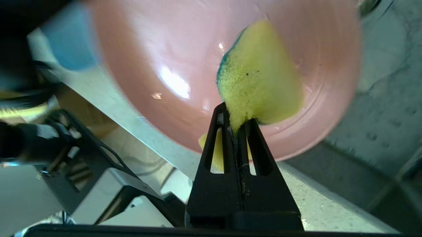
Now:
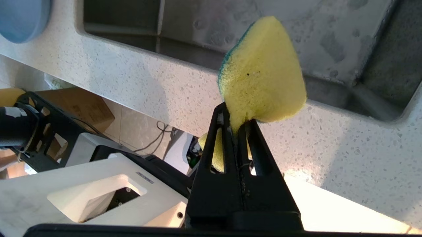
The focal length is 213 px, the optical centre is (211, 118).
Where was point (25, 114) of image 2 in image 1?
[57, 136]
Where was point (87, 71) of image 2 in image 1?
[133, 114]
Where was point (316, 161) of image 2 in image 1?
out of view
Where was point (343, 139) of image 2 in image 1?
out of view
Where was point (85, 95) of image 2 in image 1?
hidden
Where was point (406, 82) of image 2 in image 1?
out of view
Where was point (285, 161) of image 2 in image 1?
out of view
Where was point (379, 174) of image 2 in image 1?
out of view
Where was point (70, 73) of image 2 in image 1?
[113, 110]
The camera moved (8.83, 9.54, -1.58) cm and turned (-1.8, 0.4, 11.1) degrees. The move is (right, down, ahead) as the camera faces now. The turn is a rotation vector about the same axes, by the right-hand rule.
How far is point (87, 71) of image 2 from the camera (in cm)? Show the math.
Same point in image 1: (133, 114)
Lens distortion: small
With the camera's turn undone = (133, 114) rotated by (1.8, -0.4, -11.1) degrees = (131, 123)
Shift in y = 123 - 71 = 52 px
Pixels from centre = 123 - 118 = 5 px
Depth = (focal length × move down - pixels from centre × move ahead) / shift = (213 × 9.54 - 5 × (-1.58)) / 52 = (2032.02 - (-7.9)) / 52 = 2039.92 / 52 = 39.2 cm
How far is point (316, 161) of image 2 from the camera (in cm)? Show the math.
Same point in image 1: out of view, so can't triangulate
Depth by eye ≈ 26.1 cm
